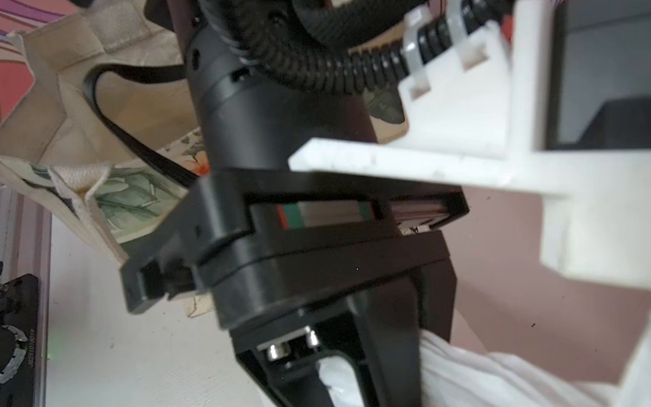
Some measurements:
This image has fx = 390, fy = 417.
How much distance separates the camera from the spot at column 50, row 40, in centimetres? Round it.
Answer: The depth is 35cm.
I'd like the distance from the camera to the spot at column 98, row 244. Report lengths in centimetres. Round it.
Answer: Maybe 30cm.
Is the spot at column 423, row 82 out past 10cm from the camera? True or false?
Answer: False
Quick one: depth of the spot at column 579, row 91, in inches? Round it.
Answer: Around 2in.
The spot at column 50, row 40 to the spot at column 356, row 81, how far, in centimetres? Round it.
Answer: ~34cm
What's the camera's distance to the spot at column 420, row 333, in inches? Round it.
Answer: Its depth is about 4in.
